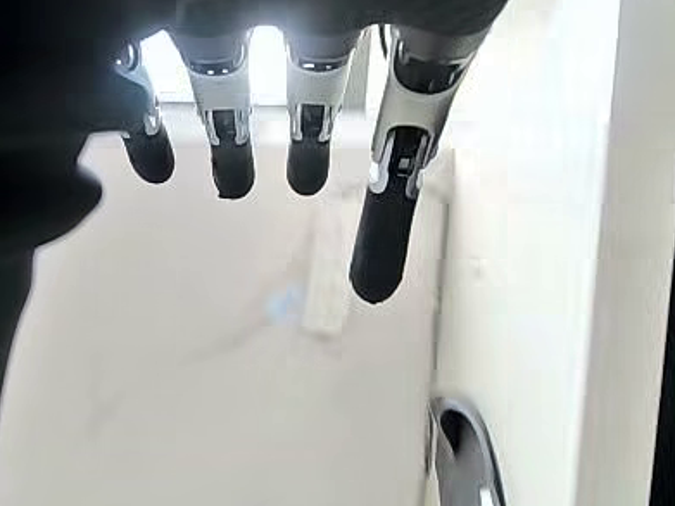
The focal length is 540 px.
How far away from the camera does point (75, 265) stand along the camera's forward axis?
0.878 metres

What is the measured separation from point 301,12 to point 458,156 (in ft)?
2.542

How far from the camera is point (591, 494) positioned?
335mm

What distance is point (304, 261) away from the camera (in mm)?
859

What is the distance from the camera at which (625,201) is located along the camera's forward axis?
1.114ft

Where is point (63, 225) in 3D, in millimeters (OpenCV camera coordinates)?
(-31, -3, 58)

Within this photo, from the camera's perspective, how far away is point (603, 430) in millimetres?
336

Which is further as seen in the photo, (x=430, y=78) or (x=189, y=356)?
(x=189, y=356)

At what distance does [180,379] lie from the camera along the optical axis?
2.869 ft

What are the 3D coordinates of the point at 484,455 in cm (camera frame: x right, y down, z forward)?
(12.4, 17.2, 48.5)

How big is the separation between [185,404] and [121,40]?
89.4 cm

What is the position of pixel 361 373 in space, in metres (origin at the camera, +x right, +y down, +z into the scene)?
(0.038, 0.191, 0.872)

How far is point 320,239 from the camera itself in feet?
2.801

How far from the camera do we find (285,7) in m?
0.074

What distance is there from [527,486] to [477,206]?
1.091ft

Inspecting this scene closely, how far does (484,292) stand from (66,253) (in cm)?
68.5

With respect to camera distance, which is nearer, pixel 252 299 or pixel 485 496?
pixel 485 496

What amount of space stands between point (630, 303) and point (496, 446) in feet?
0.649

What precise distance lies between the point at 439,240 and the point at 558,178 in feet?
1.541

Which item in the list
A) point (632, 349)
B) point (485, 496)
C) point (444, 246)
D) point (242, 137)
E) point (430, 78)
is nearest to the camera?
point (430, 78)

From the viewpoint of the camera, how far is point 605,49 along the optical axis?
0.352 metres

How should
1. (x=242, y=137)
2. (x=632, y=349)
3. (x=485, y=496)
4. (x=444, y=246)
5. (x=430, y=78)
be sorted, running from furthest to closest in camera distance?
(x=444, y=246) > (x=485, y=496) > (x=632, y=349) > (x=242, y=137) > (x=430, y=78)

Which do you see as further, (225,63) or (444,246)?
(444,246)
